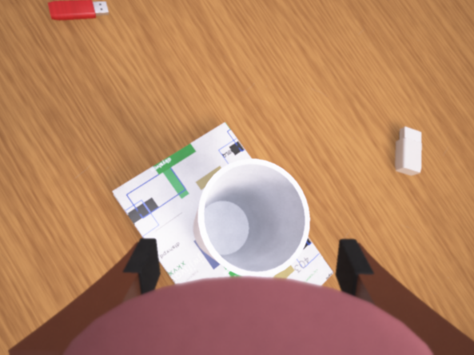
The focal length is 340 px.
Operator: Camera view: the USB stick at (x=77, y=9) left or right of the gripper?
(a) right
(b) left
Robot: b
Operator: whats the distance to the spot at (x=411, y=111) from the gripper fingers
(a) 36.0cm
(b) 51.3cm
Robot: a
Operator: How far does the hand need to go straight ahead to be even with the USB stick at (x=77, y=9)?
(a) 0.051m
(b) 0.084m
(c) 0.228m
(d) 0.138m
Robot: c
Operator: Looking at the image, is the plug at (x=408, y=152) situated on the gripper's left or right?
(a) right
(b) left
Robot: a
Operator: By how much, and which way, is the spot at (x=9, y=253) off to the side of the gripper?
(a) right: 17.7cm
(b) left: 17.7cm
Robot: b
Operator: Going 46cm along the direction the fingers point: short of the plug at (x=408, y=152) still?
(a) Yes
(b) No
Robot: b
